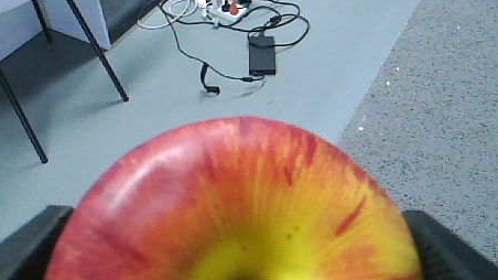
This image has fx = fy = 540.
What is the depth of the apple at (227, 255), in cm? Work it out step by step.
Real size ~ 6.5 cm
Endpoints: (53, 255), (417, 255)
Size in pixels = 417 - 53 = 364 px
Distance = focal length * real size / size in pixels = 540 * 6.5 / 364 = 9.6 cm
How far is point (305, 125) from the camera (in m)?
1.78
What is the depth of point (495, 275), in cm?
9.1
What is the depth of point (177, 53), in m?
2.09
